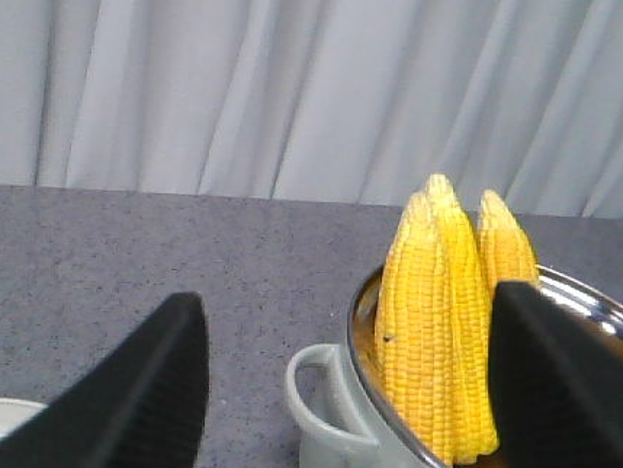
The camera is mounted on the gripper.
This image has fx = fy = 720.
[request] If the photo were mistakenly rotated 180 degrees and then flipped top-to-bottom, which side of centre would the corn be on, left or right?
[reply] Left
[request] Which direction of camera yaw, left or right, would bring the corn closer to the middle of the image?
[reply] Right
